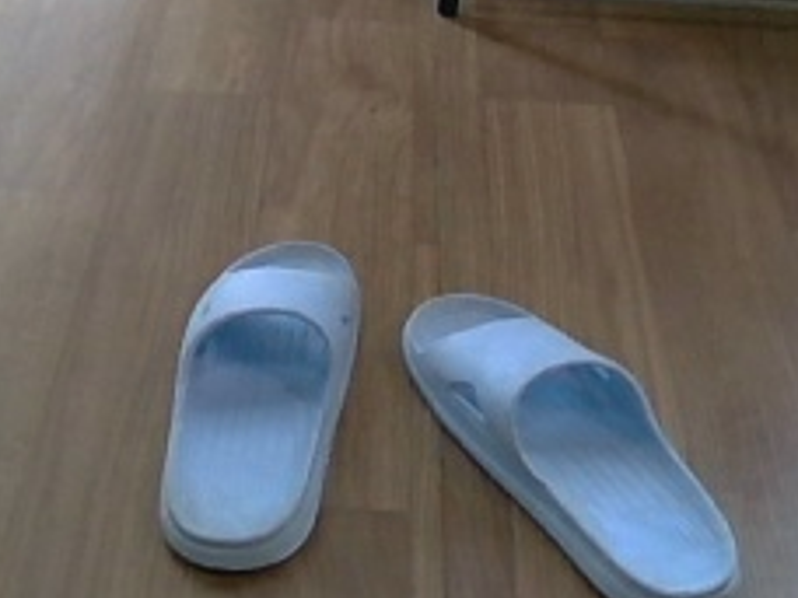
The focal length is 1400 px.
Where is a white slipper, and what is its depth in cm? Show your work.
Location: (554, 417)
Edges: (522, 503), (641, 390)
Apparent span = √((641 - 522)² + (503 - 390)²) = 164 px
Real span ≈ 9.0 cm
Distance from the camera = focal length × real span / apparent span = 1400 × 9.0 / 164 = 76.8 cm
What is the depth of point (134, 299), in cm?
85.5
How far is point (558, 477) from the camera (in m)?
0.711
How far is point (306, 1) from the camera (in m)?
1.187
